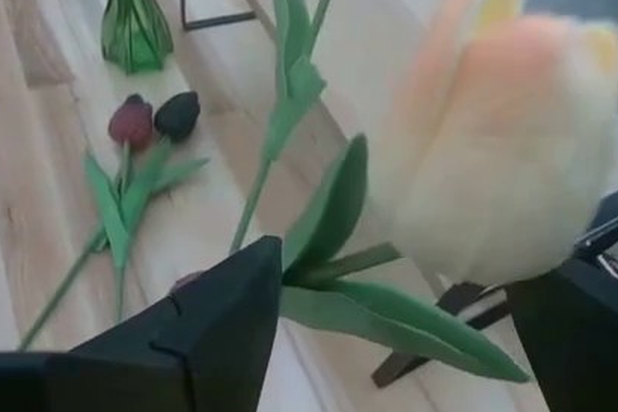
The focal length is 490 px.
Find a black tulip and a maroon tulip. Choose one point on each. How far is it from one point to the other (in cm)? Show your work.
Black tulip: pixel (177, 115), depth ≈ 41.4 cm
Maroon tulip: pixel (131, 121), depth ≈ 40.0 cm
Difference in the image plane ≈ 3.3 cm
Depth difference = 41.4 − 40.0 = 1.4 cm
Total distance = √(difference in the image plane² + depth difference²) = √(3.3² + 1.4²) = 3.6 cm
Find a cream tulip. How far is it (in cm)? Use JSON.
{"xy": [504, 138], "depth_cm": 7.1}
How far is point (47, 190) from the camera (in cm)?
37.8
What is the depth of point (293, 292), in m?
0.119
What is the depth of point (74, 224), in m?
0.367
